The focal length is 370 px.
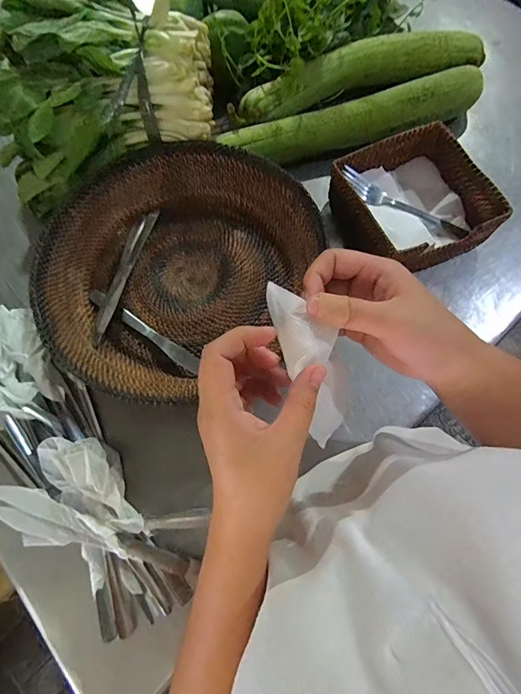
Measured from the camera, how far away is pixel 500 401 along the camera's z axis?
25.1cm

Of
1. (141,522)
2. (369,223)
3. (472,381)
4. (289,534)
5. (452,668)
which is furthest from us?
(369,223)

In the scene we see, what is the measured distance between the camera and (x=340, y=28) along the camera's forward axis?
21.00 inches

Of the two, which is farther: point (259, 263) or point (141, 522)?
point (259, 263)

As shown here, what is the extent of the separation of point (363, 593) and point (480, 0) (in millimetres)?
886

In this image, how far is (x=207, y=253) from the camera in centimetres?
46.1

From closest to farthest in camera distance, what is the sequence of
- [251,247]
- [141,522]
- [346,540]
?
[346,540]
[141,522]
[251,247]

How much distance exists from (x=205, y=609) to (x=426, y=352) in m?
0.221

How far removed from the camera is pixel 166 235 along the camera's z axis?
46.9 centimetres

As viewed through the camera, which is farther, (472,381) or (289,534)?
(289,534)

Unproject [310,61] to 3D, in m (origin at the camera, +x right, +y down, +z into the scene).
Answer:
(0.067, -0.383, 0.493)

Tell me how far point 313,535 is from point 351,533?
33mm

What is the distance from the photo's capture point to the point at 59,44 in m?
0.405

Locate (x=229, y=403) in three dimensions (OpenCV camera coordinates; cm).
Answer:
(-1.8, 3.3, 21.5)

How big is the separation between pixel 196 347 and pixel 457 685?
343 millimetres

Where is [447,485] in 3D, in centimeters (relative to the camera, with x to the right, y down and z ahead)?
(10.7, 7.9, 21.1)

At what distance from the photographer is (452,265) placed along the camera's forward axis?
1.557 feet

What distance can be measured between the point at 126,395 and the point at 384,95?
49.6 cm

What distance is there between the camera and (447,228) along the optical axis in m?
0.463

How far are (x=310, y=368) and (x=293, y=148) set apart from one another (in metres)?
0.392

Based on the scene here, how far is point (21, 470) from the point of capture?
1.266 feet

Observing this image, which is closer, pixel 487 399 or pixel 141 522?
pixel 487 399

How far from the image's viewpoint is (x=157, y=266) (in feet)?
1.494
